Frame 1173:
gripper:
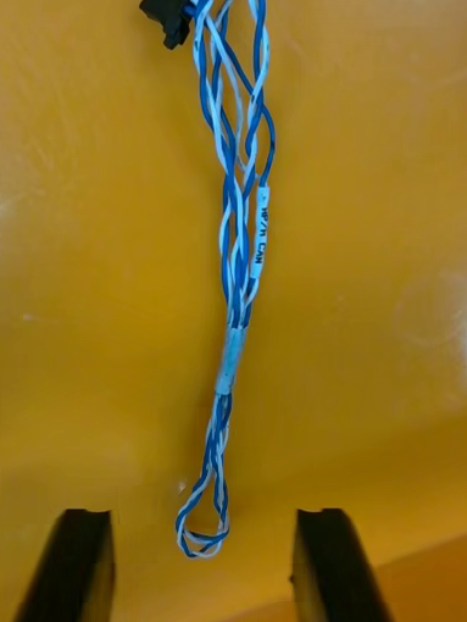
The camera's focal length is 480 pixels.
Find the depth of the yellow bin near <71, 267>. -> about 10.8 cm
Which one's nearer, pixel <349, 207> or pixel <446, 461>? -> pixel <349, 207>
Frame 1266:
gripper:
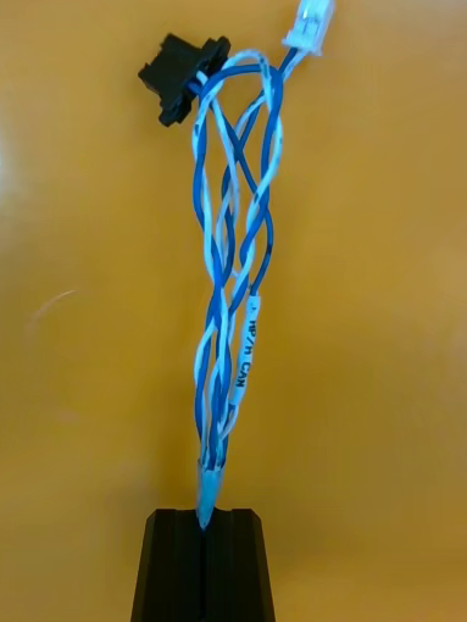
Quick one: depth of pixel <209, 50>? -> about 7.7 cm
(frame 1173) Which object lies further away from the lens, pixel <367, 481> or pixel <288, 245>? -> pixel <367, 481>
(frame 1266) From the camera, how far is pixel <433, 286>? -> about 10.0 cm
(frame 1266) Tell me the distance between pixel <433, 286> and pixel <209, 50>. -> about 6.3 cm
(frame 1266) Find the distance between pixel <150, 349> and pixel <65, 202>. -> about 3.5 cm
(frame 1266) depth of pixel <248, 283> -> about 9.6 cm
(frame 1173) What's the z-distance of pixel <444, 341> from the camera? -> about 12.7 cm
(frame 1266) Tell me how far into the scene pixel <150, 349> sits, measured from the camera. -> about 10.1 cm
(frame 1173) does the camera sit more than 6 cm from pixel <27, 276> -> yes
